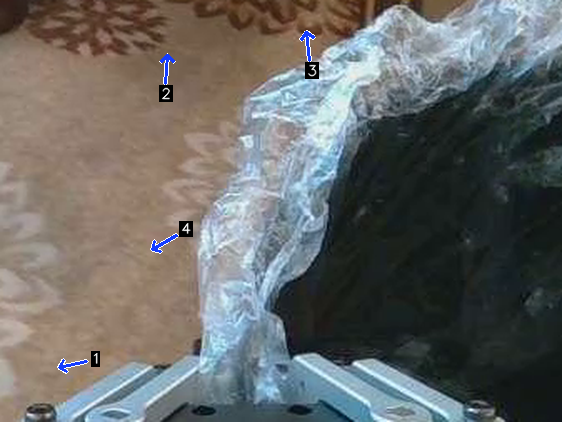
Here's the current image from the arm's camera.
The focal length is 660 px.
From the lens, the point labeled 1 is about 22.4 inches away.
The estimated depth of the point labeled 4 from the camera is 27.1 inches.
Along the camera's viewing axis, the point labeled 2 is 37.5 inches out.
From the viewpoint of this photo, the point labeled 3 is 42.6 inches away.
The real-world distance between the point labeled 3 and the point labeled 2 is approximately 9.9 inches.
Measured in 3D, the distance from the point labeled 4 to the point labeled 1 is 6.6 inches.
